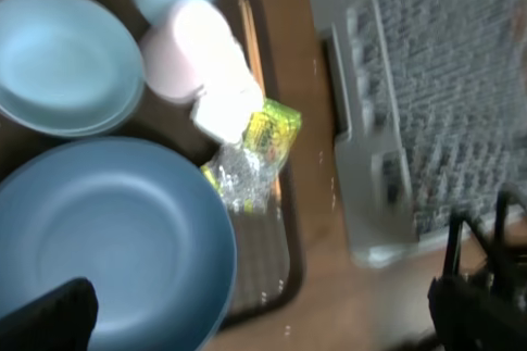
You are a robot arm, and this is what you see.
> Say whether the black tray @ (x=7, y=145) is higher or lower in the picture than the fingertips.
Higher.
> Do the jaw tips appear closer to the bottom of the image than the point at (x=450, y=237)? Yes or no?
Yes.
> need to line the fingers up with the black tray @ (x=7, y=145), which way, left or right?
left
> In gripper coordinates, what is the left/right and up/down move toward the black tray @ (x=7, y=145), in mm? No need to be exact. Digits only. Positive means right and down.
[-212, 36]
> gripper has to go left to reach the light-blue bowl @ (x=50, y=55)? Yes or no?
Yes.
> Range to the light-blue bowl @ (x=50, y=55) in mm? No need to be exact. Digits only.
308
